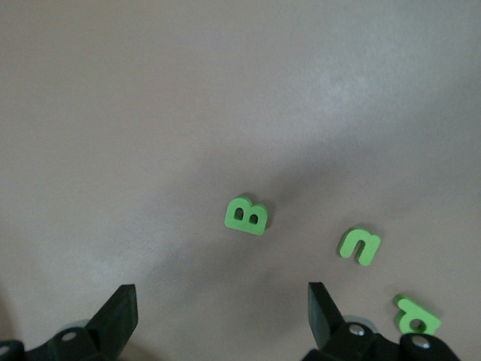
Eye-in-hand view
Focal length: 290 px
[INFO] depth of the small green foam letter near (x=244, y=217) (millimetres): 226
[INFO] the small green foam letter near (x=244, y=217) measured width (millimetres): 32
